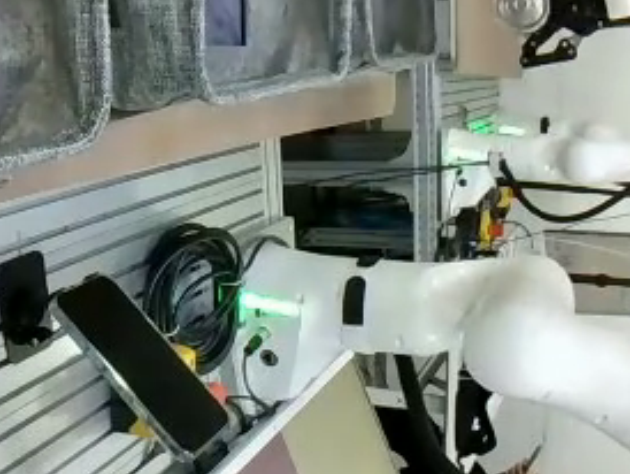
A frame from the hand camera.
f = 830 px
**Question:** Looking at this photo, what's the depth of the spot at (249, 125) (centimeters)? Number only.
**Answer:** 73.0

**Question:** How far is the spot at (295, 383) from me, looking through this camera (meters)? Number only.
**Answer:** 1.016

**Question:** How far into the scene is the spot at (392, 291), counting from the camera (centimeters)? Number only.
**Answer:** 94.6

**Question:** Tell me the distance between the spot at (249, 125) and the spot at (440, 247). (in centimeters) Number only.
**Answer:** 142.3

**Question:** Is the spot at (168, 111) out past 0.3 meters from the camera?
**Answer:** Yes

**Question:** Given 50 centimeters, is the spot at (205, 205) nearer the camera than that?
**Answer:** No

